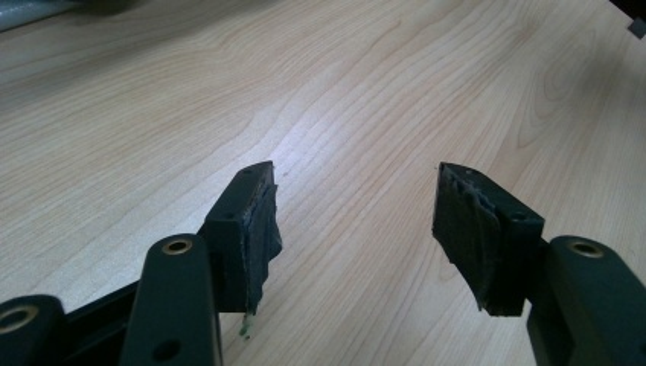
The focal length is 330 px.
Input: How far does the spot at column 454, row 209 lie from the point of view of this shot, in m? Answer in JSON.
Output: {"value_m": 0.088}
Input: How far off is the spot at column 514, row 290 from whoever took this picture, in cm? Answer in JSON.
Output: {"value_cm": 7.5}
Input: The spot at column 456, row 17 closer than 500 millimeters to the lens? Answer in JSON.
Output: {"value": true}
